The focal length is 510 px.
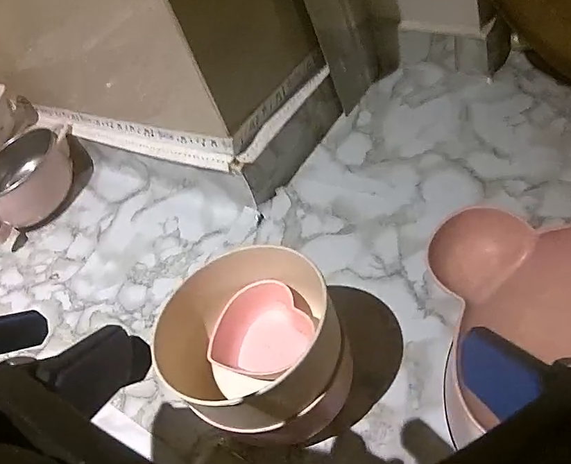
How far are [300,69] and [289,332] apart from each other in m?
0.275

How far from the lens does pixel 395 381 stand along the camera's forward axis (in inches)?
13.08

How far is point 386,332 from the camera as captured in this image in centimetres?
35.9

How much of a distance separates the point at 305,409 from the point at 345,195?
22.6cm

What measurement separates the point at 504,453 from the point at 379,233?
36.2 cm

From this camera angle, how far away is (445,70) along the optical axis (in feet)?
1.743

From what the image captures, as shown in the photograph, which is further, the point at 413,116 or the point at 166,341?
the point at 413,116

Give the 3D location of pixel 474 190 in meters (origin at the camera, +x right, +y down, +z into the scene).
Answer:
(0.161, -0.035, 0.418)

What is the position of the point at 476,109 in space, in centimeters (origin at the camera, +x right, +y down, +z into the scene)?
(19.2, -12.2, 48.3)

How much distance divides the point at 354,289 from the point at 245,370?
11.4 centimetres

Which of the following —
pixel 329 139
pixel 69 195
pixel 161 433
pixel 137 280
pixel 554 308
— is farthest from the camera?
pixel 69 195

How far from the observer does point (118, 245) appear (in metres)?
0.510

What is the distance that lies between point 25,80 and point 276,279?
492 millimetres

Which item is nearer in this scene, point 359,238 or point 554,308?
point 554,308

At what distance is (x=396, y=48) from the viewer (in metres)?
0.547

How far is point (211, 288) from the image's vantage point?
339 mm

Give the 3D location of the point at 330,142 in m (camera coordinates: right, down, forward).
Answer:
(0.045, -0.090, 0.515)

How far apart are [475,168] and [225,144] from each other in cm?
22.3

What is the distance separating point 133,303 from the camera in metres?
0.451

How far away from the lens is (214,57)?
1.300 feet

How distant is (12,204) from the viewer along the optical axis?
53.2 cm

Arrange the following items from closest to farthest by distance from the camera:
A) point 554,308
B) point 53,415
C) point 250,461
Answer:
point 53,415 < point 554,308 < point 250,461

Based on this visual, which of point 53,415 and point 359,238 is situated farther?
point 359,238
